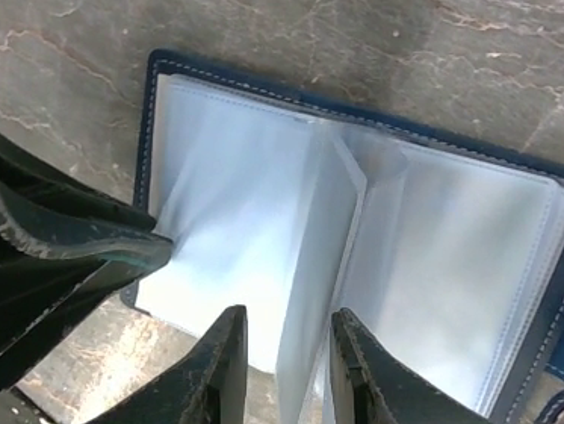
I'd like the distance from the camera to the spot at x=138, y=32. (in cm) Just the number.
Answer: 21.4
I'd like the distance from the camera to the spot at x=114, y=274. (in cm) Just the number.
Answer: 20.1
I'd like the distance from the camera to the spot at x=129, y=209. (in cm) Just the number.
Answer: 20.9
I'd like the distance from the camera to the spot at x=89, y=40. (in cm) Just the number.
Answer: 22.2
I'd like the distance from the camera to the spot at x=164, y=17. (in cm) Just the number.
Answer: 20.9
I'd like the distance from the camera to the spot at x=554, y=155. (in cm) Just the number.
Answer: 17.5
